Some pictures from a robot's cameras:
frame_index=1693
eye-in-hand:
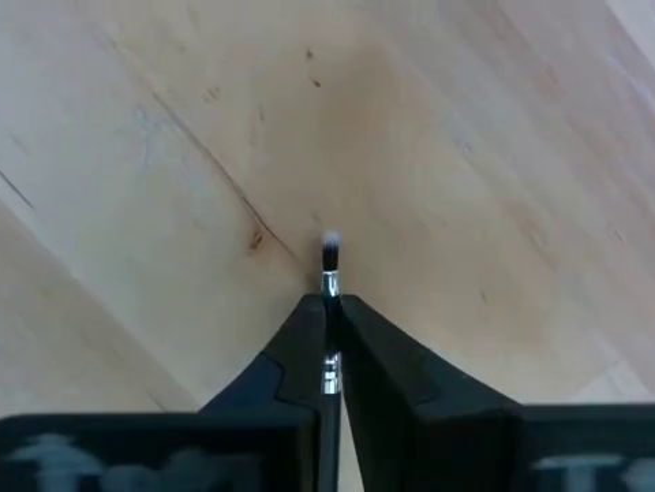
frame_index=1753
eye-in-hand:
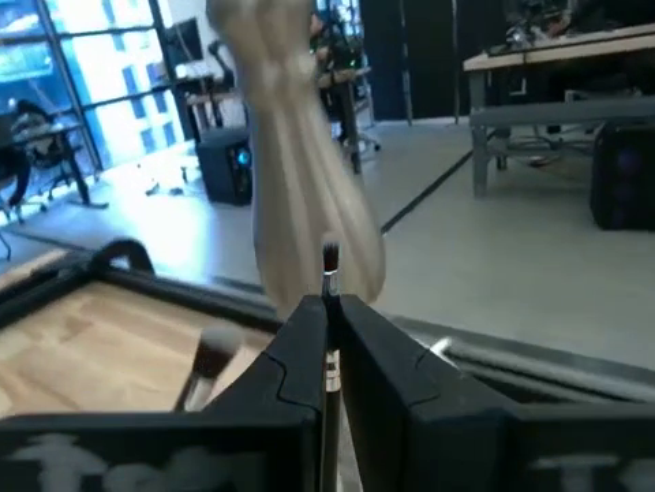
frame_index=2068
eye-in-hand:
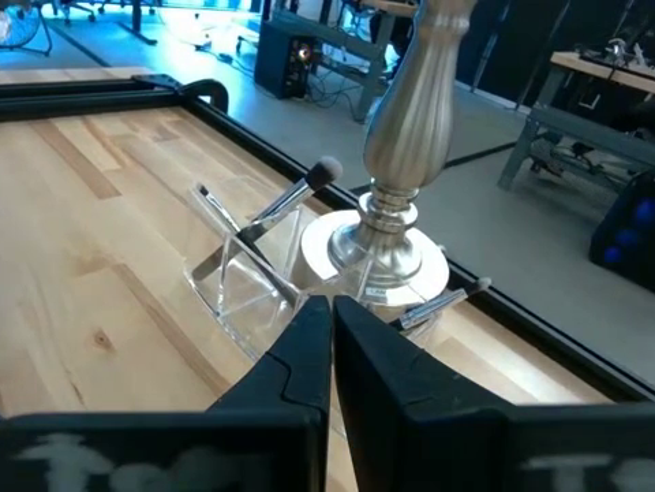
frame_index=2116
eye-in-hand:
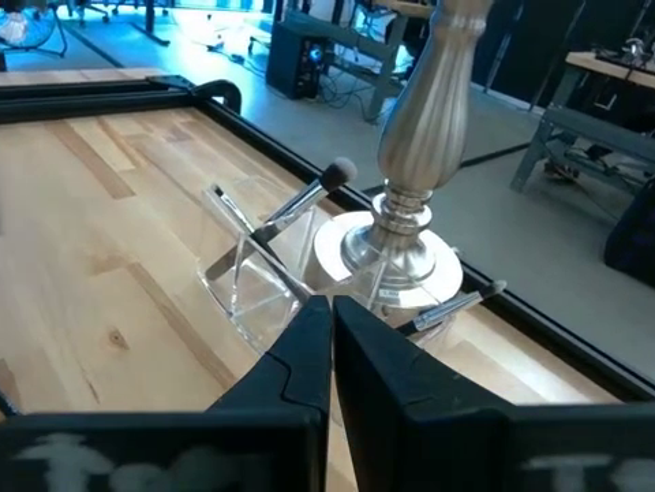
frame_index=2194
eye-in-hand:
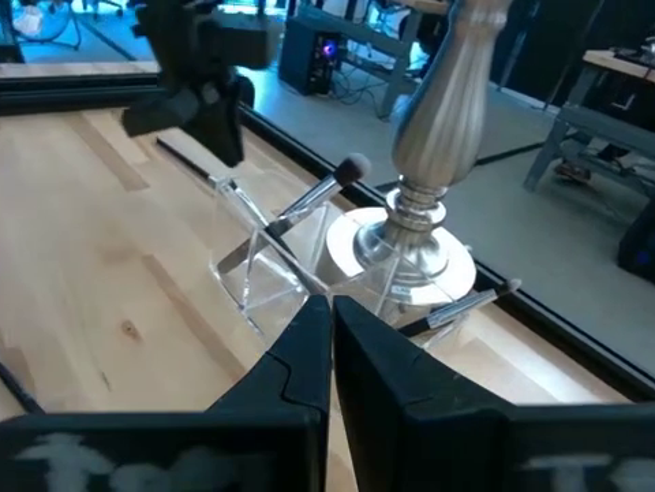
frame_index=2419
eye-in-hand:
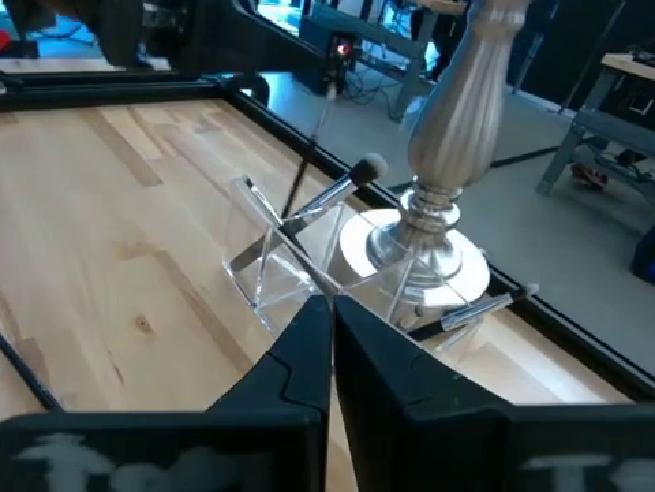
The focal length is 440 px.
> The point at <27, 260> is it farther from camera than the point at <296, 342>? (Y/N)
Y
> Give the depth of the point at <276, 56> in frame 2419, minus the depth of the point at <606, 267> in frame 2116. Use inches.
-80.3 in
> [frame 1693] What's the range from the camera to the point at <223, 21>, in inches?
About 3.9 in
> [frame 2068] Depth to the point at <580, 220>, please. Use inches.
About 107.9 in
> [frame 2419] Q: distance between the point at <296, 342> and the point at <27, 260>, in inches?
About 12.7 in
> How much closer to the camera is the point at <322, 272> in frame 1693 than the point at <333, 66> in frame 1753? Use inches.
127.7 in
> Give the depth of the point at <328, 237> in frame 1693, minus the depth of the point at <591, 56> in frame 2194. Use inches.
-89.5 in
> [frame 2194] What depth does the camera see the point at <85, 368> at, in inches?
About 10.2 in
